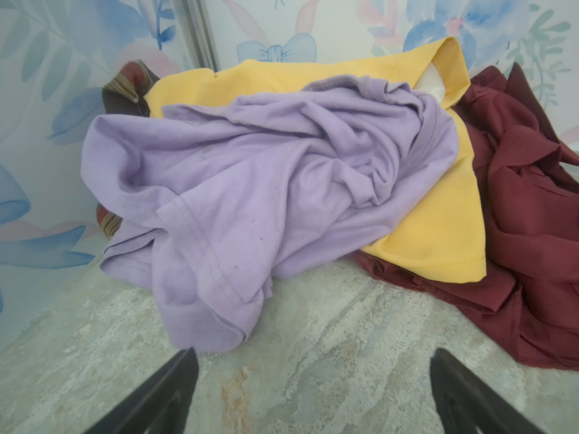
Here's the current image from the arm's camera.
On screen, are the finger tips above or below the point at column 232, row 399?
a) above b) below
a

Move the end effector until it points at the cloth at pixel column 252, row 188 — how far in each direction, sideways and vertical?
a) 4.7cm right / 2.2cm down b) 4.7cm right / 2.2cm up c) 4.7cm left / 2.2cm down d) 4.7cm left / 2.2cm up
d

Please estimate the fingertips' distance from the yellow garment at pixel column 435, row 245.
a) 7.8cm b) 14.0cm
b

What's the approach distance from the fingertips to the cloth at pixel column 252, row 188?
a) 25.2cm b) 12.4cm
b

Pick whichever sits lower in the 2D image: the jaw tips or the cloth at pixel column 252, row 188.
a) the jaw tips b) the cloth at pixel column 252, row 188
a

